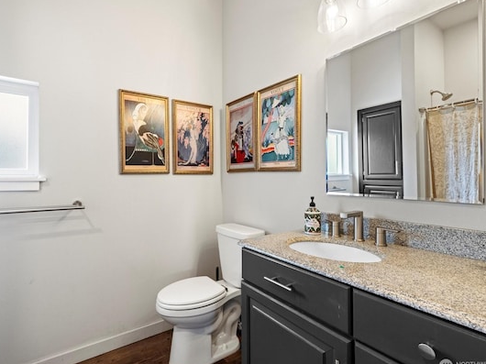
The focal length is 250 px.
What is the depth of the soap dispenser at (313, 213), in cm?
139.3
